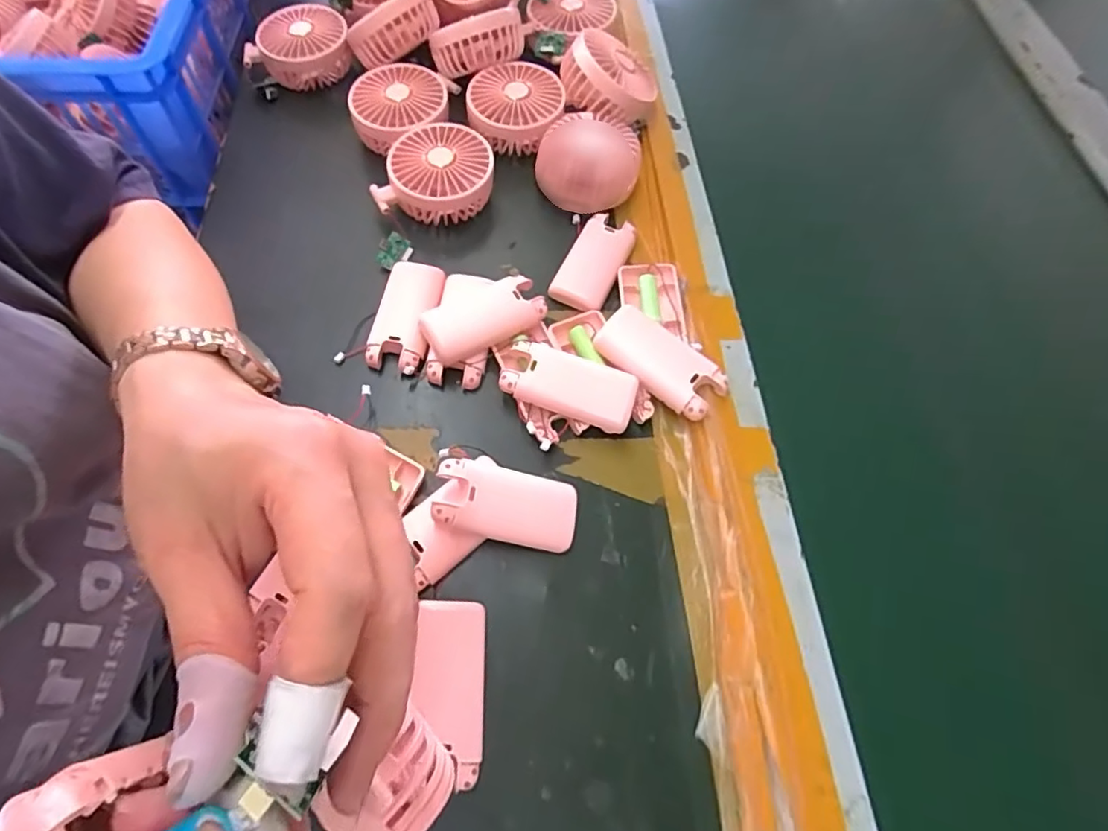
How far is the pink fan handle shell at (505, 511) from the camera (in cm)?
37.4
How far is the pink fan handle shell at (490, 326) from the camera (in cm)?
44.6
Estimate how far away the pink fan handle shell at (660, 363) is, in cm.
42.6
